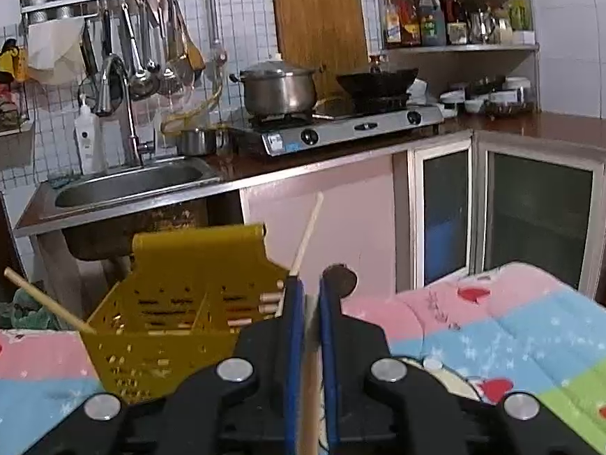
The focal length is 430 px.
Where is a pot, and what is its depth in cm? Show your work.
Position in the image: (277, 88)
Edges: (243, 93), (314, 83)
Apparent size = sqrt((314 - 243)^2 + (93 - 83)^2) = 72 px
True size: about 23.6 cm
Distance from the camera = focal length * true size / apparent size = 430 * 23.6 / 72 = 140.9 cm
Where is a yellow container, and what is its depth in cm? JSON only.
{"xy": [173, 319], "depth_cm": 33.0}
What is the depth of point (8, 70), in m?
1.10
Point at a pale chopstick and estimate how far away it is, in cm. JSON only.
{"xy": [80, 325], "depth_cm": 25.0}
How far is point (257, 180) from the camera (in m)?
1.15
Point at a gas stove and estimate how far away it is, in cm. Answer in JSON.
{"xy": [335, 121], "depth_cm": 138.8}
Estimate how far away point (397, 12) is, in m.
1.93
